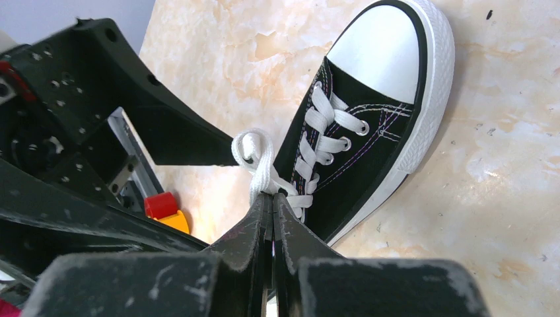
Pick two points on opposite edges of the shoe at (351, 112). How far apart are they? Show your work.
Real size ≈ 8.7 cm
Endpoints: (315, 76), (412, 172)
Apparent size = √((412 - 315)² + (172 - 76)²) = 136 px
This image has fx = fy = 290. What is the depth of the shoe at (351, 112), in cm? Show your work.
Distance = focal length × real size / apparent size = 290 × 8.7 / 136 = 18.6 cm
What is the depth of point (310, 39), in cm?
24.9
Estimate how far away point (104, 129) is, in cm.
19.2
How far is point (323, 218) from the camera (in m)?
0.20
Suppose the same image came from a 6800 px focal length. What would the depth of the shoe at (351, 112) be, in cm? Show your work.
Distance = focal length × real size / apparent size = 6800 × 8.7 / 136 = 435.0 cm
